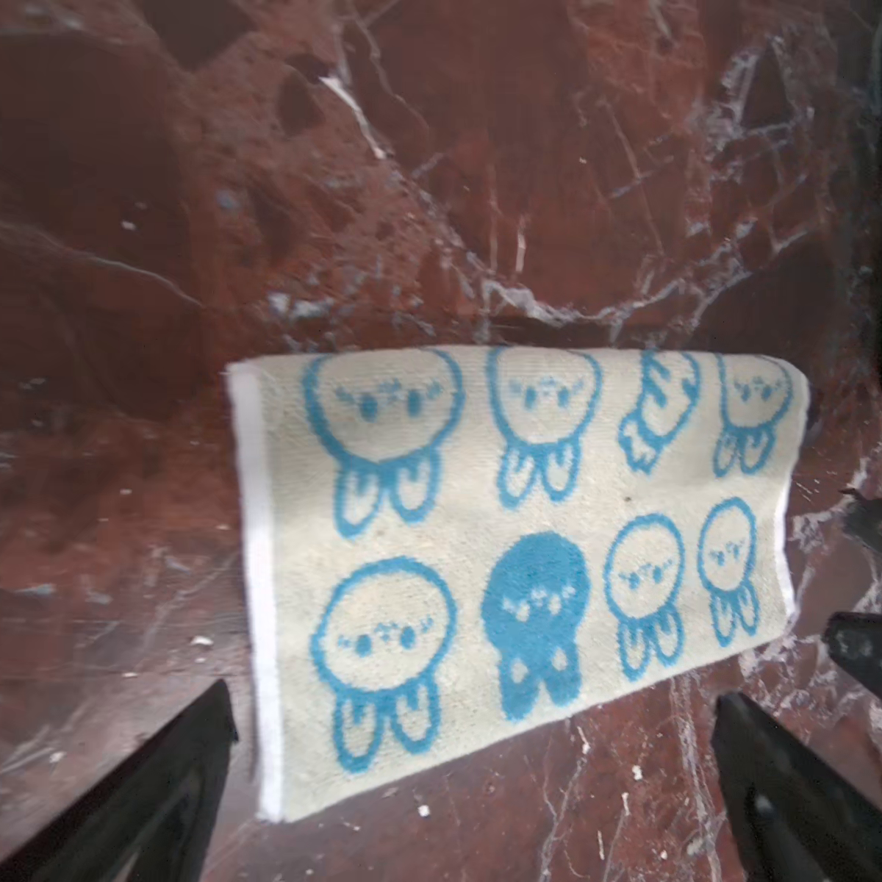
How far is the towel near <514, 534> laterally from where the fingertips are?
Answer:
right 0.018 m
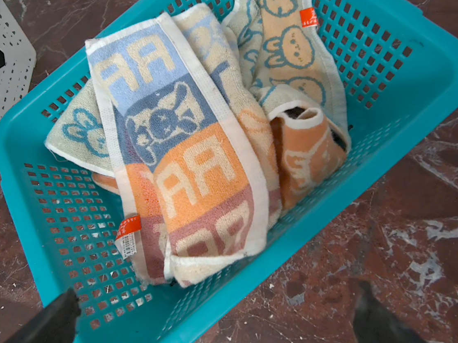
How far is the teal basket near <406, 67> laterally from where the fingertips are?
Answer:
right 0.166 m
